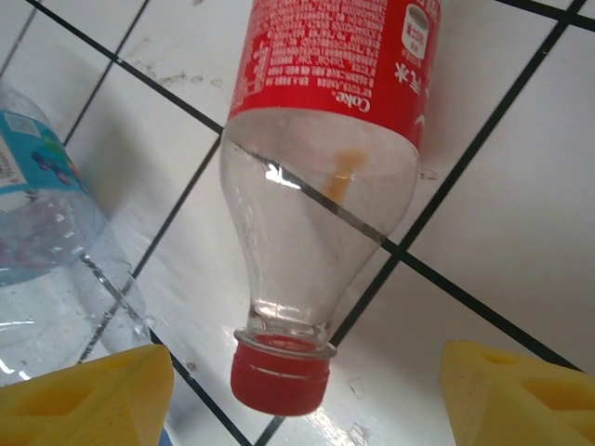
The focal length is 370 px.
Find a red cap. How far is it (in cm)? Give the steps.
Location: (275, 385)
Edge pixels: (232, 372), (325, 391)
Size in pixels = sqrt((325 - 232)**2 + (391 - 372)**2) = 95 px
Real size ~ 2.8 cm
Depth = focal length * real size / size in pixels = 370 * 2.8 / 95 = 10.9 cm
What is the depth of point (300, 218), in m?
0.105
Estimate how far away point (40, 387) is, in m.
0.069
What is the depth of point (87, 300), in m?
0.197
